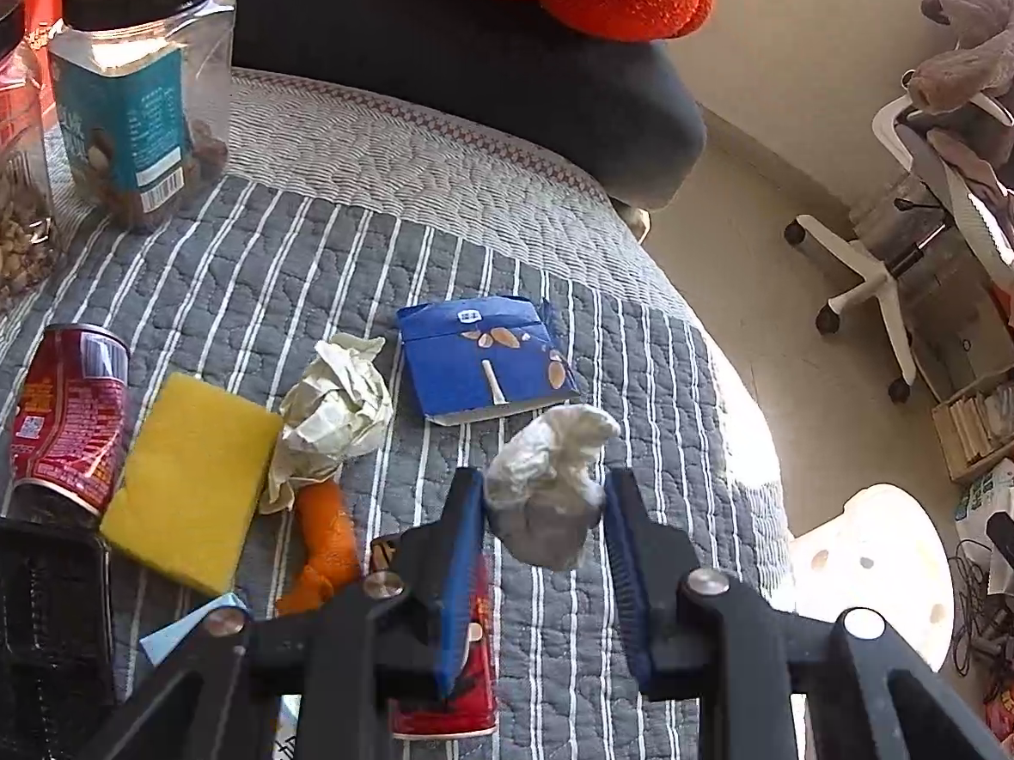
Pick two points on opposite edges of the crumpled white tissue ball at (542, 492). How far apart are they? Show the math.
True size ≈ 4.0 cm
Opposite edges: (525, 563), (565, 405)
Size in the image = √((565 - 525)² + (563 - 405)²) = 163 px
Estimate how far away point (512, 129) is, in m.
0.438
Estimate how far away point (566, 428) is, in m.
0.127
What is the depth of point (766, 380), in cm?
91.3
